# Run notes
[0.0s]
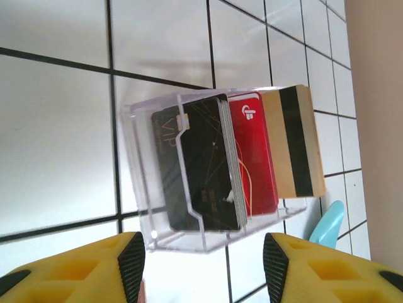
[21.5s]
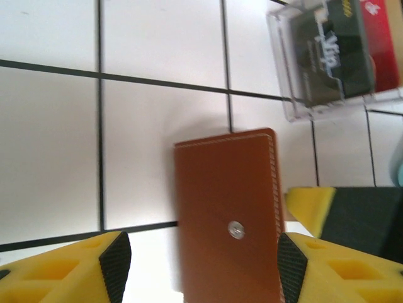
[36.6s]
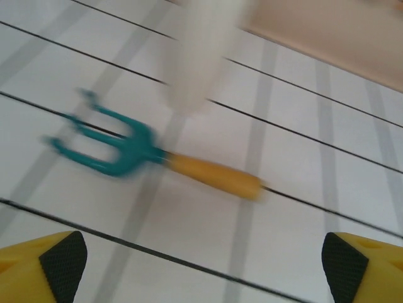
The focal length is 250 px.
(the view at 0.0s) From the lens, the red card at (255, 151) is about 18.0 cm away.
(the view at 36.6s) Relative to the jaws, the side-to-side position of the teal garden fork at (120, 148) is 8.3 cm left.
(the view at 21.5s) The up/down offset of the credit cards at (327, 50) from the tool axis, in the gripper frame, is 5.6 cm up.
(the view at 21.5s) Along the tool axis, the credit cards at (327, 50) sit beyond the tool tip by 16.7 cm.
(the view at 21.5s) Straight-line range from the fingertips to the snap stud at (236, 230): 4.5 cm.
